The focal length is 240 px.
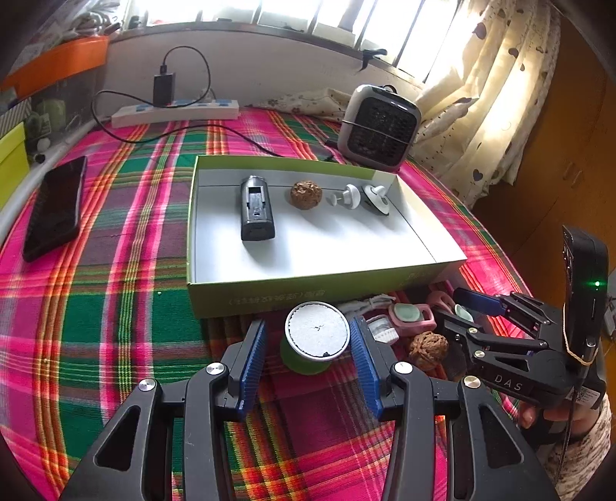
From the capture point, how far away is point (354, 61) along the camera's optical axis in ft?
1.499

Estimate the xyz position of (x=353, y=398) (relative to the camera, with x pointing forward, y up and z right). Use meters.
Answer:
(0.125, -0.082, 0.027)

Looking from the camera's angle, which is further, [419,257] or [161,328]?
[419,257]

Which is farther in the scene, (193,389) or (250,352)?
(250,352)

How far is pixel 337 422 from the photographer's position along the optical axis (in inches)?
4.45

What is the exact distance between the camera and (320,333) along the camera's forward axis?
10.2cm

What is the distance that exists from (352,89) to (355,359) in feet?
2.213

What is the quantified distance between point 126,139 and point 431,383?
0.441 m

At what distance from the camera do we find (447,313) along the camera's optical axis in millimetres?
164

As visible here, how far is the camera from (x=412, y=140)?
12.52 inches

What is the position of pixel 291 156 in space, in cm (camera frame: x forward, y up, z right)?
(30.8, 14.8, -2.3)

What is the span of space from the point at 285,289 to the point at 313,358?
48mm

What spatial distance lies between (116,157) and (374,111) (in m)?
0.371

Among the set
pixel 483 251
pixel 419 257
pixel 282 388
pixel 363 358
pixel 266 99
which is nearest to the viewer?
pixel 363 358

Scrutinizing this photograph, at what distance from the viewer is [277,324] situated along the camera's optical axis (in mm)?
146

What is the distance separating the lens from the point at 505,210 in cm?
74.8

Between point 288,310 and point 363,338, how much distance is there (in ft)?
0.219

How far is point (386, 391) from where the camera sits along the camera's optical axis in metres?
0.070

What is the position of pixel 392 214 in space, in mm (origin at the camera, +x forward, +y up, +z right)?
(274, 59, 103)

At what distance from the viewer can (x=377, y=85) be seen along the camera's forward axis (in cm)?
52.4

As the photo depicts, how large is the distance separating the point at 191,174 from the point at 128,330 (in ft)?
0.581

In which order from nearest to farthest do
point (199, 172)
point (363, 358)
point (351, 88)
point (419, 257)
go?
point (363, 358)
point (199, 172)
point (419, 257)
point (351, 88)

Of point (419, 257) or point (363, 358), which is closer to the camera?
point (363, 358)
